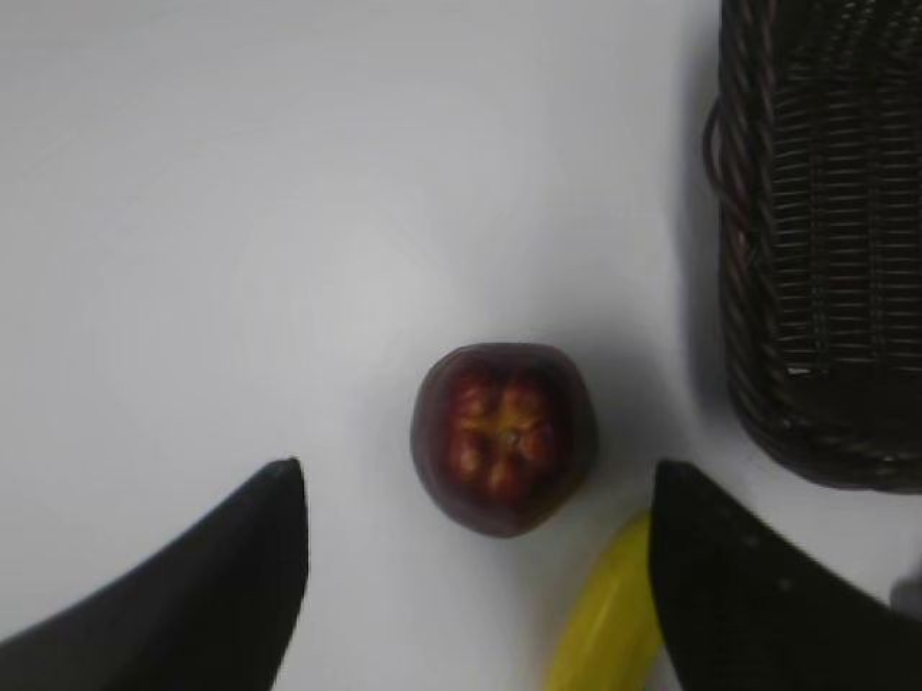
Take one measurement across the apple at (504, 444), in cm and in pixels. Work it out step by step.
Physical size ~ 6.6 cm
Edge pixels: (504, 344), (504, 536)
Size in pixels = 536 - 344 = 192 px
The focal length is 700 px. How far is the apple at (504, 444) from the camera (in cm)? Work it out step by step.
Depth = focal length * physical size / size in pixels = 700 * 6.6 / 192 = 24.1 cm
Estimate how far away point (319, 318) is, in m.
0.299
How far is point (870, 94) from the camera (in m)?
0.289
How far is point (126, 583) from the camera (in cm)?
8.0
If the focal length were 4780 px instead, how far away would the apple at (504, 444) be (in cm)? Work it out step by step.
Depth = focal length * physical size / size in pixels = 4780 * 6.6 / 192 = 164.3 cm
